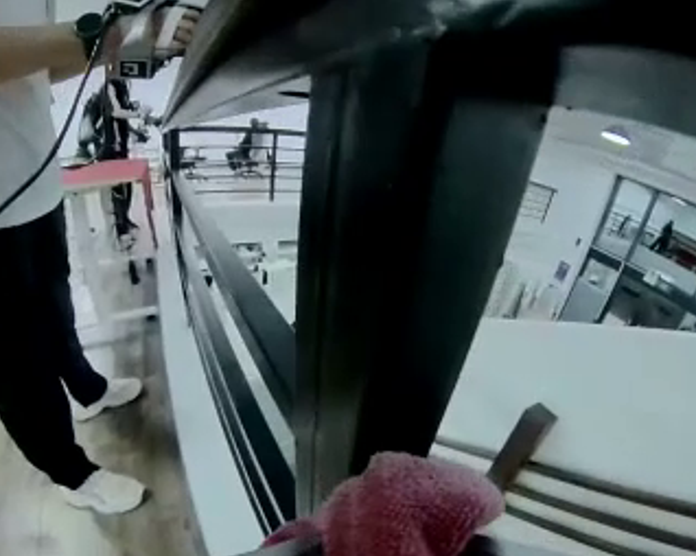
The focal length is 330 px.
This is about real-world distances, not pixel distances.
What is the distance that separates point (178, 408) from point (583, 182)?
8595mm

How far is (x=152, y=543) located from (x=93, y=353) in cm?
112.1

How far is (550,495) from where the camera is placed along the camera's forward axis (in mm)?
1381

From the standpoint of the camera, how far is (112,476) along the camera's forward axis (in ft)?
2.801

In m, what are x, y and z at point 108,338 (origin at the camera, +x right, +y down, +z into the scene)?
(-1.279, 0.249, 1.589)

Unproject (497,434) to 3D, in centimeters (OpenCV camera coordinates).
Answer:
(93.4, 94.5, 176.4)

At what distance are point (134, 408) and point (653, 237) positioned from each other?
28.324 feet

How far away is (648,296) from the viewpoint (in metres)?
5.524

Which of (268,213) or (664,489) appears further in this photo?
(268,213)

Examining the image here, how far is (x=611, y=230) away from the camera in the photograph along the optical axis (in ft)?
20.945

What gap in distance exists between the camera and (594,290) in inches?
262.87

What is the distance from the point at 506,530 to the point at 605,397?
3.934ft

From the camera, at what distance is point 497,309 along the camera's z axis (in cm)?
832.8

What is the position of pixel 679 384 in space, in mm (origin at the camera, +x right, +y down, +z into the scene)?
(1370, 349, 930)

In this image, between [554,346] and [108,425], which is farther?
[554,346]

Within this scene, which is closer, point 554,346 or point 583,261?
point 554,346

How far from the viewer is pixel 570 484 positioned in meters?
1.284

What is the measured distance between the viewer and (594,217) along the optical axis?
21.268 ft

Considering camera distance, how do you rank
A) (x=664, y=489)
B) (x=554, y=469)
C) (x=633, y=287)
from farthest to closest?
(x=633, y=287) > (x=554, y=469) > (x=664, y=489)

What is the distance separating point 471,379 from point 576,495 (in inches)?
38.19

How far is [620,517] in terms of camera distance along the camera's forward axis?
100.3cm

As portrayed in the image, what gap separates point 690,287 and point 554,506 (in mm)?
6727

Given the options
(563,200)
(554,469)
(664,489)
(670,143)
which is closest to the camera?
(664,489)
